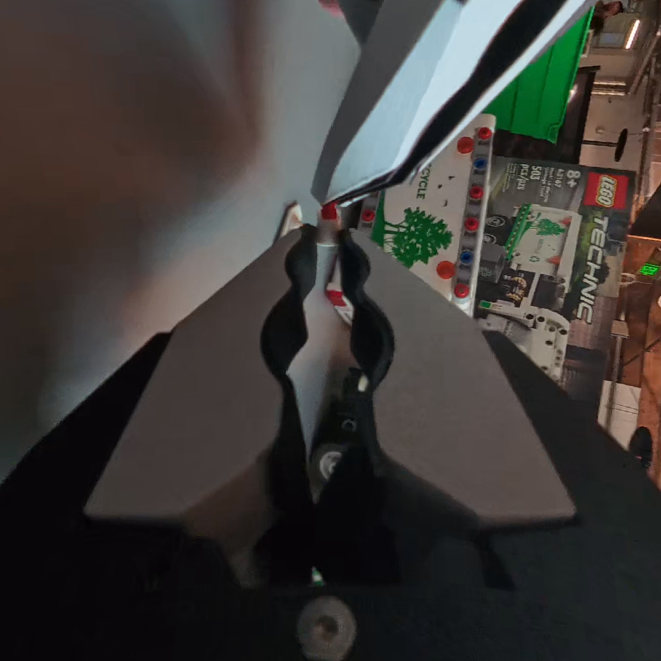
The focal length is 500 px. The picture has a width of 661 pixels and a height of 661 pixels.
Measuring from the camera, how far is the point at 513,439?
7.6cm

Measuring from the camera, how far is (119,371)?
87 millimetres

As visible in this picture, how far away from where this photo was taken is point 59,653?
0.168ft

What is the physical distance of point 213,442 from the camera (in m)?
0.076

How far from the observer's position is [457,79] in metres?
0.106

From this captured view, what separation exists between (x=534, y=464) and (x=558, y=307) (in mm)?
491

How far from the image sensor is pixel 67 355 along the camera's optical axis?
0.318 feet

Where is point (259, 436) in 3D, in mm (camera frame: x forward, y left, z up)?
(76, 11, -15)

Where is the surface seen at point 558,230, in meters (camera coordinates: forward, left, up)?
(0.528, -0.247, 0.112)

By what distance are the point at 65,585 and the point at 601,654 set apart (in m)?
0.057

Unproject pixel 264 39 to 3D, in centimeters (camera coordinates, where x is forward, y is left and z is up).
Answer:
(13.3, 1.9, 8.3)

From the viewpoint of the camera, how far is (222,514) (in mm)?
69

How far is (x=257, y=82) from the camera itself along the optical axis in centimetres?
13.5

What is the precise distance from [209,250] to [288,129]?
0.054 meters

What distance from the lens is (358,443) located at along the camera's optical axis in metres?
0.256
